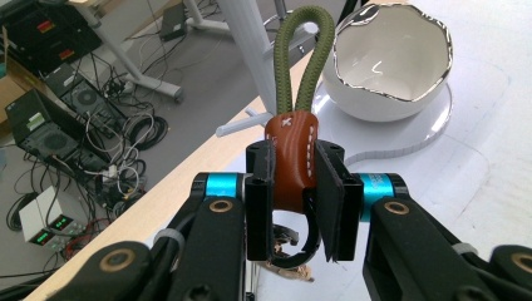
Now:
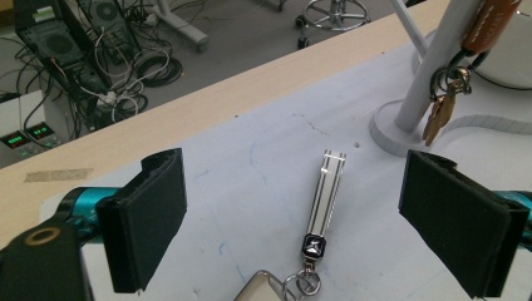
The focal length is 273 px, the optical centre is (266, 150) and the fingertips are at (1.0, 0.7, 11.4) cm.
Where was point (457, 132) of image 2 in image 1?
[352, 167]
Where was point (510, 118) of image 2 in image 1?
[381, 150]
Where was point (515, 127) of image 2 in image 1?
[388, 154]
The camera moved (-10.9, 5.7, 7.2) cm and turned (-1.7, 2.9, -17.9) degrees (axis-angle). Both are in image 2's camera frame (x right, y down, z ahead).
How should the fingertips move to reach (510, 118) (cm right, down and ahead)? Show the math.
Same point in image 1: (381, 150)
Lens distortion: small
Without the rotation = (381, 150) rotated by (1.7, -2.9, 17.9) degrees = (361, 175)
Parallax in x = 361 - 510 = -149 px
Pixels from centre = 361 - 266 = 95 px
Depth = (focal length * move right - pixels from centre * move ahead) / parallax = (273 * (-10.9) - 95 * 7.2) / (-149) = (-2975.7 - 684) / (-149) = -3659.7 / (-149) = 24.6 cm
Right of the camera ≈ 22.2 cm
Down from the camera ≈ -2.9 cm
From the fingertips = (right, down, depth) - fingertips = (22.2, -2.9, 24.6) - (1.0, 0.7, 11.4) = (21.2, -3.6, 13.2) cm
Between the fingers? no
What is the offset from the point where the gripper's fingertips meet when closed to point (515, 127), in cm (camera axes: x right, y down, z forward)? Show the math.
Same point in image 1: (388, 154)
Lens distortion: small
Without the rotation = (388, 154) rotated by (1.7, -2.9, 17.9) degrees = (366, 180)
Parallax in x = 366 - 515 = -149 px
Pixels from centre = 366 - 266 = 100 px
Depth = (focal length * move right - pixels from centre * move ahead) / parallax = (273 * (-10.9) - 100 * 7.2) / (-149) = (-2975.7 - 720) / (-149) = -3695.7 / (-149) = 24.8 cm
Right of the camera ≈ 22.8 cm
Down from the camera ≈ -2.1 cm
From the fingertips = (right, down, depth) - fingertips = (22.8, -2.1, 24.8) - (1.0, 0.7, 11.4) = (21.8, -2.8, 13.4) cm
Between the fingers? no
